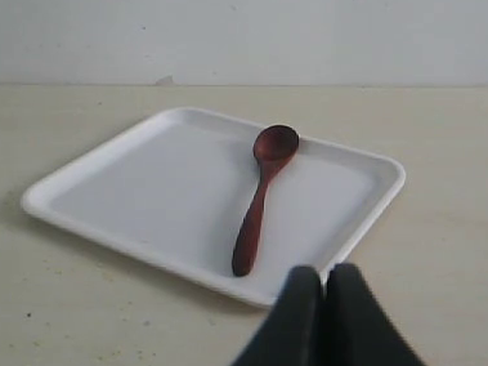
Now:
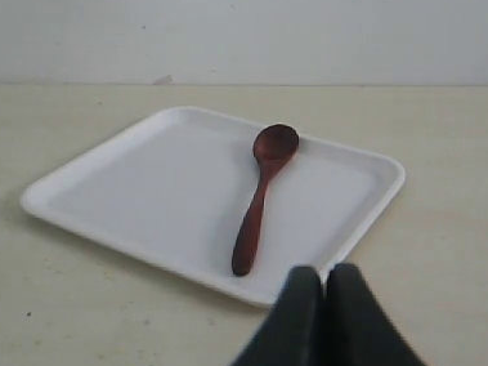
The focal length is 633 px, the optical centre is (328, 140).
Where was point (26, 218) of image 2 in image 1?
[26, 219]
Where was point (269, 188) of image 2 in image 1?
[269, 189]
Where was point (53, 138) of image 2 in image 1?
[53, 139]
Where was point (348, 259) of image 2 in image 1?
[348, 259]
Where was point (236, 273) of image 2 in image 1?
[236, 274]
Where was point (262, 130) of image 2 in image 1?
[262, 131]
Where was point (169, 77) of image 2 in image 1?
[169, 78]
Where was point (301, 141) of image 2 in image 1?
[302, 141]
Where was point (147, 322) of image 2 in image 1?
[146, 323]
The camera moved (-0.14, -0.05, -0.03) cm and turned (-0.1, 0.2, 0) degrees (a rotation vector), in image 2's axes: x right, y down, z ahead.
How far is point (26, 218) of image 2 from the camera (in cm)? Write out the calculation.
Match in image 1: (26, 219)
Lens distortion: small
Corrected for the turn = (26, 219) rotated by (0.1, -0.2, 0) degrees = (23, 218)
Parallax in x = 23 - 26 = -3 px, too small to triangulate
Depth by eye: about 48.6 cm
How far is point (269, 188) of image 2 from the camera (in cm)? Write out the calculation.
Match in image 1: (269, 189)
Lens distortion: small
Corrected for the turn = (269, 189) rotated by (0.1, -0.2, 0) degrees = (267, 188)
Parallax in x = 267 - 269 = -2 px, too small to triangulate
Depth by eye: about 51.2 cm
